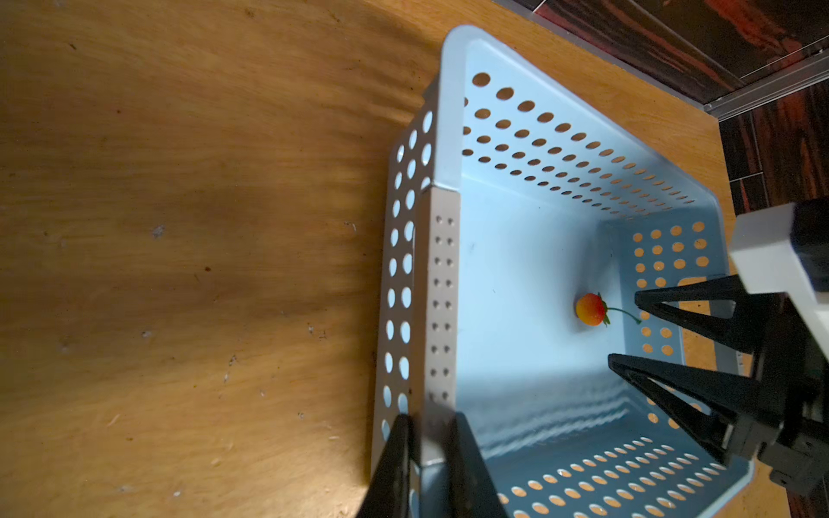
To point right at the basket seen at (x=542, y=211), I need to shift 11 cm to the right and 1 cm up.
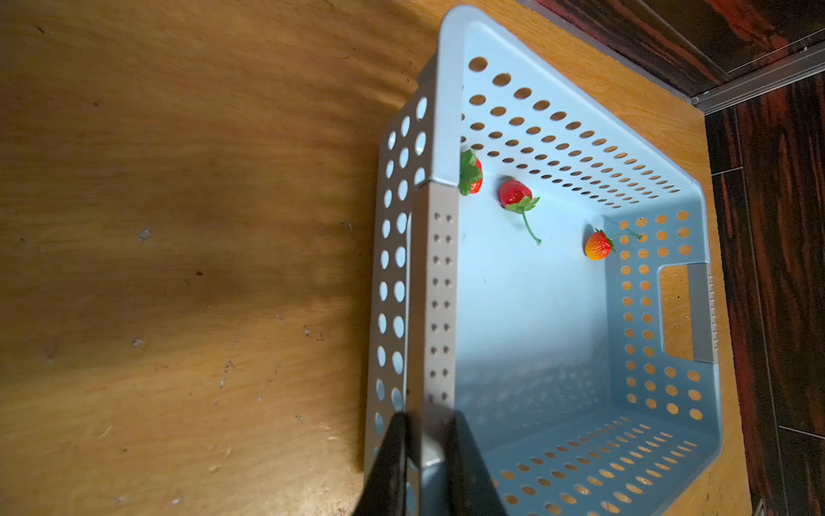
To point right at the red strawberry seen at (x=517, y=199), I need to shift 8 cm to the right and 3 cm up.
